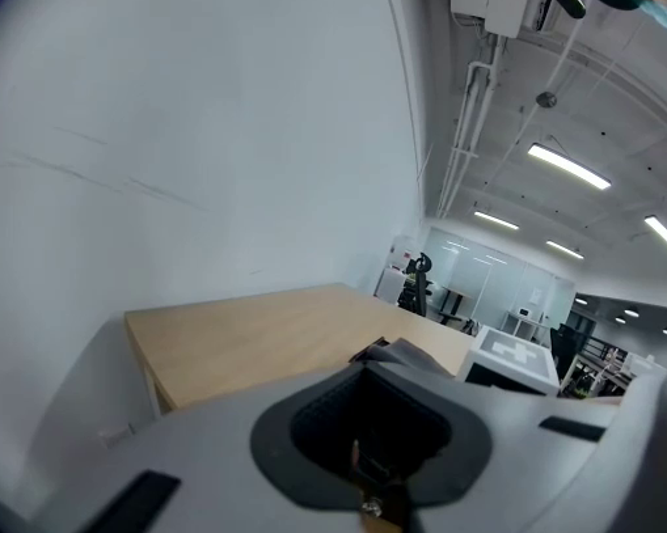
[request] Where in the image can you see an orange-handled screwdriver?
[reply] This image doesn't seem to have an orange-handled screwdriver in it.
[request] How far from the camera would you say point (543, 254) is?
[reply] 118.9 in
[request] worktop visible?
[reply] Yes
